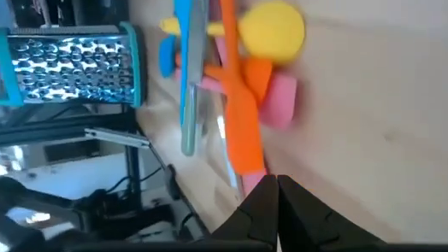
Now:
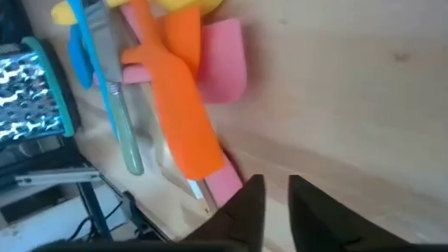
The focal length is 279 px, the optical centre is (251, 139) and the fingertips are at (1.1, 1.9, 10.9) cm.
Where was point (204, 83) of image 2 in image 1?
[262, 110]
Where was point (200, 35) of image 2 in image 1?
[268, 80]
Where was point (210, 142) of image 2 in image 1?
[256, 151]
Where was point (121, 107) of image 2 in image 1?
[193, 103]
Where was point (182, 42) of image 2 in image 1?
[255, 81]
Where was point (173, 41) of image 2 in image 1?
[248, 77]
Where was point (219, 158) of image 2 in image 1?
[259, 164]
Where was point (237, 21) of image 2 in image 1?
[295, 80]
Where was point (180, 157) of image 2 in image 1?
[233, 155]
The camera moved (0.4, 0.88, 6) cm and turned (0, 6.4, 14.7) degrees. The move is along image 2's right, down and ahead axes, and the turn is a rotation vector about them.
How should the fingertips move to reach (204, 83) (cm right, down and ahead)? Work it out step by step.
Same point in image 1: (262, 110)
Lens distortion: small
Corrected for the turn = (262, 110) rotated by (0, -6.4, -14.7) degrees = (223, 112)
Shift in y = 112 - 83 = 29 px
Pixels from centre = 112 - 139 = -27 px
Depth = (focal length * move down - pixels from centre * move ahead) / shift = (279 * 0.88 - (-27) * 6) / 29 = (245.52 - (-162)) / 29 = 407.52 / 29 = 14.1 cm
Right of the camera = (x - centre x) * depth / focal length = (204 - 251) * 14.1 / 279 = -2.4 cm
Down from the camera = (y - centre y) * depth / focal length = (83 - 139) * 14.1 / 279 = -2.8 cm
From the fingertips = (right, down, depth) - fingertips = (-2.4, -2.8, 14.1) - (1.1, 1.9, 10.9) = (-3.5, -4.7, 3.2) cm
Between the fingers? no
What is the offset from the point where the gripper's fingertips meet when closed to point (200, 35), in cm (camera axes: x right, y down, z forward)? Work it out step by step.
Same point in image 1: (268, 80)
Lens distortion: small
Corrected for the turn = (268, 80) rotated by (0, -6.4, -14.7) degrees = (222, 81)
Shift in y = 81 - 35 = 46 px
Pixels from centre = 81 - 139 = -58 px
Depth = (focal length * move down - pixels from centre * move ahead) / shift = (279 * 0.88 - (-58) * 6) / 46 = (245.52 - (-348)) / 46 = 593.52 / 46 = 12.9 cm
Right of the camera = (x - centre x) * depth / focal length = (200 - 251) * 12.9 / 279 = -2.4 cm
Down from the camera = (y - centre y) * depth / focal length = (35 - 139) * 12.9 / 279 = -4.8 cm
From the fingertips = (right, down, depth) - fingertips = (-2.4, -4.8, 12.9) - (1.1, 1.9, 10.9) = (-3.5, -6.7, 2.0) cm
Between the fingers? no
